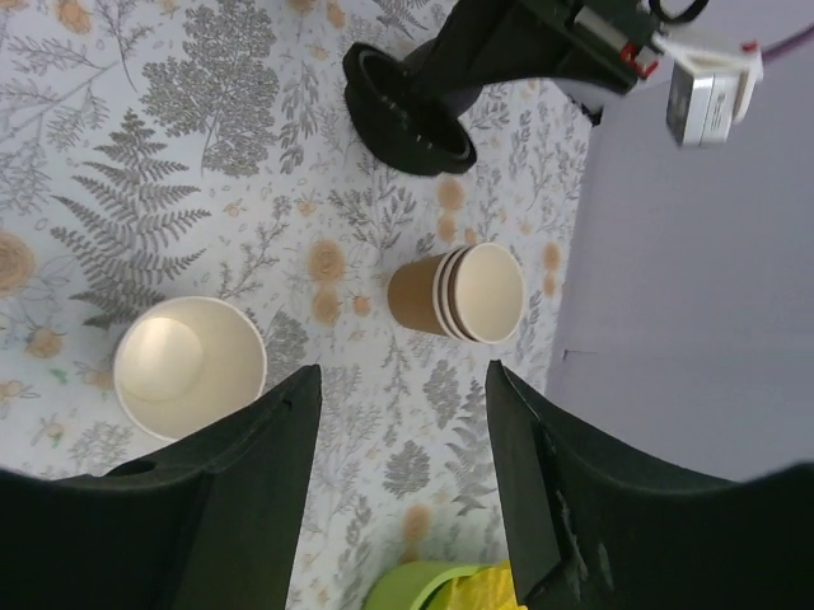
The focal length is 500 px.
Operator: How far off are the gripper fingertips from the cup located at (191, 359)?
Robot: approximately 11.1 inches
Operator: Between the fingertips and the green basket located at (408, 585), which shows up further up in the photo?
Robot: the fingertips
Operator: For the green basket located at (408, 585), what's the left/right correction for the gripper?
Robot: right 0.1 inches
